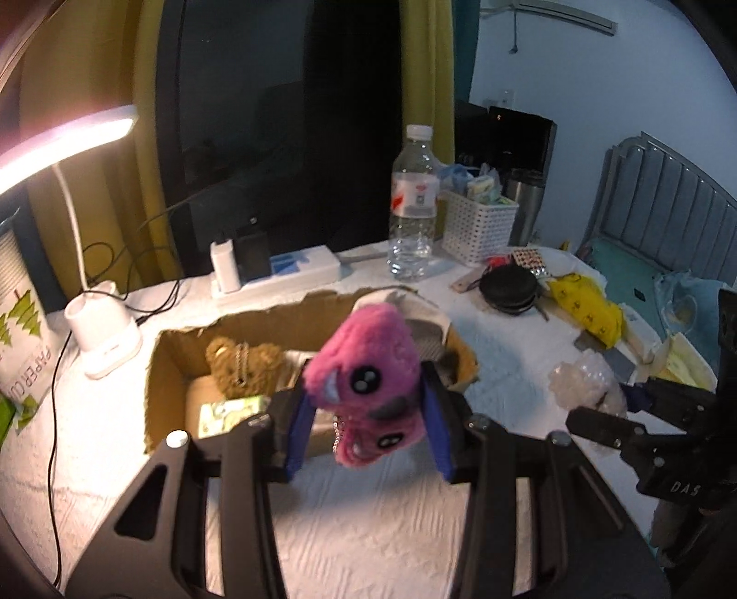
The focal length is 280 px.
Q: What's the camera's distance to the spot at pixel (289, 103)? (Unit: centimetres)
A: The camera is 66.5 centimetres from the spot at pixel (289, 103).
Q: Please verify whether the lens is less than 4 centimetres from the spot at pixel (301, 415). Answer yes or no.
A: No.
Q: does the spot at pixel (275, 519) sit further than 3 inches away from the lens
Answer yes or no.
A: Yes.
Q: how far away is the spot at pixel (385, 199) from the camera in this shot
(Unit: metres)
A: Estimated at 1.060 metres.
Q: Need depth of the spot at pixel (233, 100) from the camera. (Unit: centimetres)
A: 54.7 centimetres.
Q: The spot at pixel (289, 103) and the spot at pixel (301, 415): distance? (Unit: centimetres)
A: It's about 86.4 centimetres.
